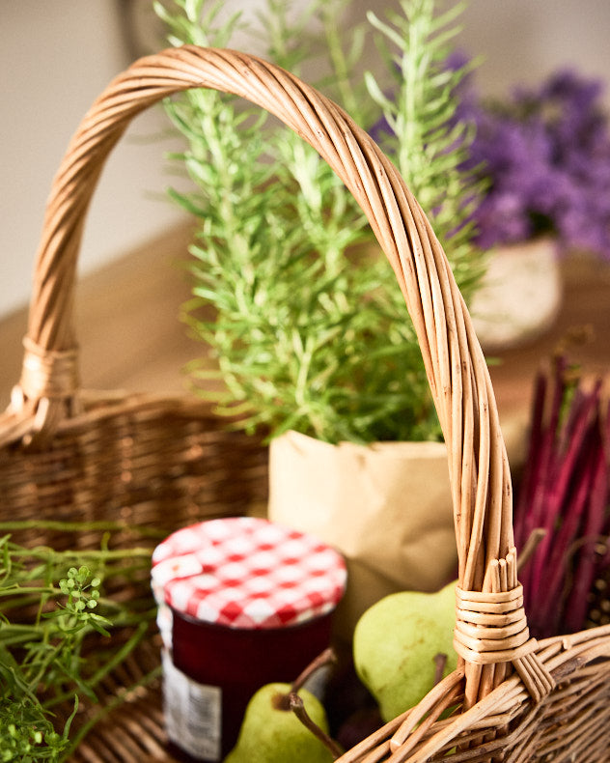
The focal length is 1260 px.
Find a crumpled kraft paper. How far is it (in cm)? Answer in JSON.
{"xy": [369, 513], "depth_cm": 53.5}
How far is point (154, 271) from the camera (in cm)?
113.3
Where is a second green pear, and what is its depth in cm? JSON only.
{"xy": [404, 646], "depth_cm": 47.4}
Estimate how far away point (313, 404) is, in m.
0.547
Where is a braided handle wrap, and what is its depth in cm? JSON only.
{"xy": [397, 244], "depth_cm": 42.2}
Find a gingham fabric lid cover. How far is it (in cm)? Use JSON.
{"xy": [247, 573], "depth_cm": 52.0}
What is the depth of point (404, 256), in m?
0.421
